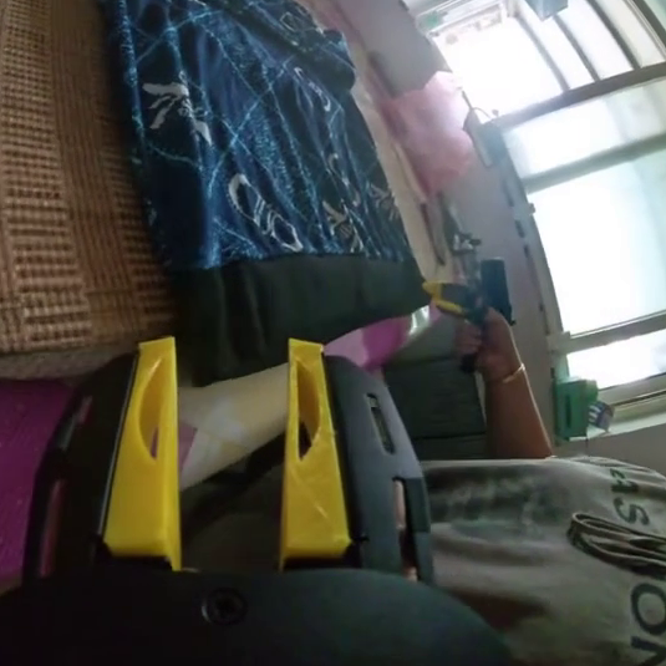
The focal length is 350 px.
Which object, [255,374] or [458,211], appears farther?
[458,211]

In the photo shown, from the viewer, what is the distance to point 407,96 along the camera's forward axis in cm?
112.7

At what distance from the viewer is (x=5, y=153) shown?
4.70 inches

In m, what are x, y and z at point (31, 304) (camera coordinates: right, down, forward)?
(-0.143, -0.015, 0.126)

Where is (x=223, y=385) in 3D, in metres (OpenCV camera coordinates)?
(-0.079, 0.038, 0.246)

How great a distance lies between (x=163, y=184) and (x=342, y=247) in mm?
260

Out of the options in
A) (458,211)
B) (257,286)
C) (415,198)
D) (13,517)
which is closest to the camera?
(13,517)

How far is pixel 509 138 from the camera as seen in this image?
1.48 metres

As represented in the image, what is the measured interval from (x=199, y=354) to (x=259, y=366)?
0.06 meters

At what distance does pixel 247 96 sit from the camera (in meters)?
0.35

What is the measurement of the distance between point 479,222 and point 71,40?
159.0 centimetres

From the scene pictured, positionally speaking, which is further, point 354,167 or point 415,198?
point 415,198

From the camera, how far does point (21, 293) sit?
12.1cm

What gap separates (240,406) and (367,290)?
264mm

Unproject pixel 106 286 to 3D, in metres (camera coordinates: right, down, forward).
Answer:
(-0.126, -0.027, 0.168)

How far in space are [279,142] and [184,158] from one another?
0.648ft

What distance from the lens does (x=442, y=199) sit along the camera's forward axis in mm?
1380

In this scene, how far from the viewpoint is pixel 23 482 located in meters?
0.12

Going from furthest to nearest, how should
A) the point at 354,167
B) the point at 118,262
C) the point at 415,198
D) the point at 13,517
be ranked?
the point at 415,198 → the point at 354,167 → the point at 118,262 → the point at 13,517

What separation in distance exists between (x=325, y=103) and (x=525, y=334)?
1.41 m

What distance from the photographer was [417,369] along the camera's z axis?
5.109 feet

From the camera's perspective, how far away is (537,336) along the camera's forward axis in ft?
5.05

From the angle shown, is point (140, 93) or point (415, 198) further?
point (415, 198)
